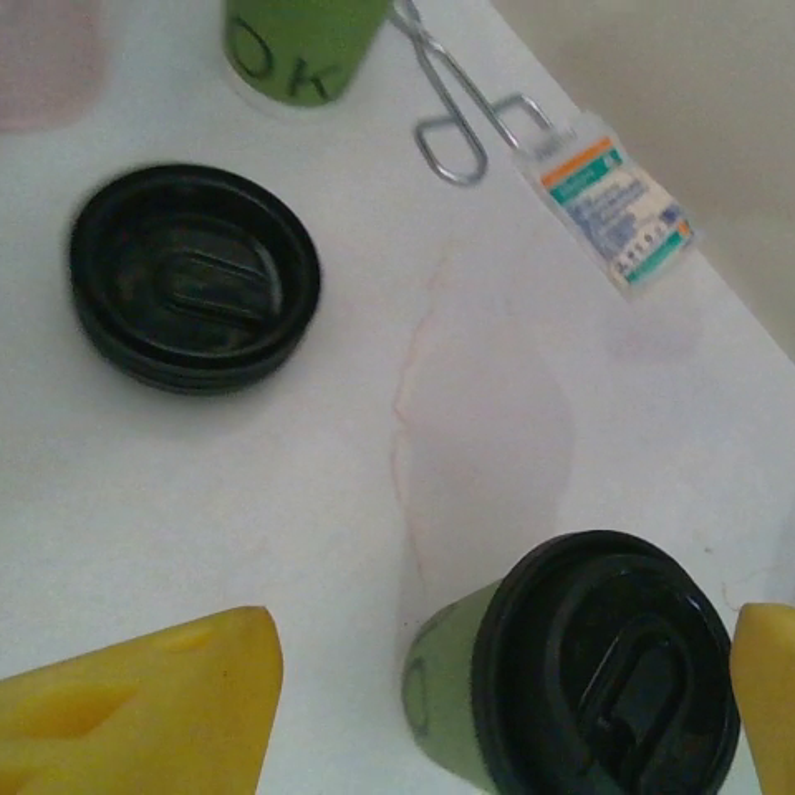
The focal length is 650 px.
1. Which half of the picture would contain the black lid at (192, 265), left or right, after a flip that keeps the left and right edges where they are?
left
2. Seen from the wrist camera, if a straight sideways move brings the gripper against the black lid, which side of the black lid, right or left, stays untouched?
left
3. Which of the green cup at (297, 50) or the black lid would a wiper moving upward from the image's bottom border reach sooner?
the black lid
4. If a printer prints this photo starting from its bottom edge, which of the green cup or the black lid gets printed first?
the black lid
